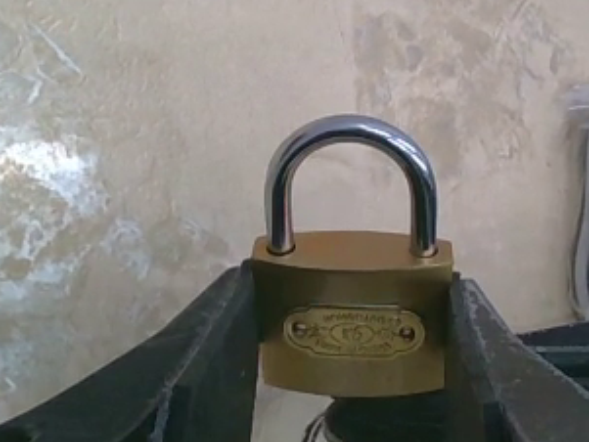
Q: Answer down or up: on screen, which way is the steel shackle from the brass padlock?
A: Up
Q: Would you say the brass padlock is narrower than 57 millimetres? Yes or no?
A: Yes
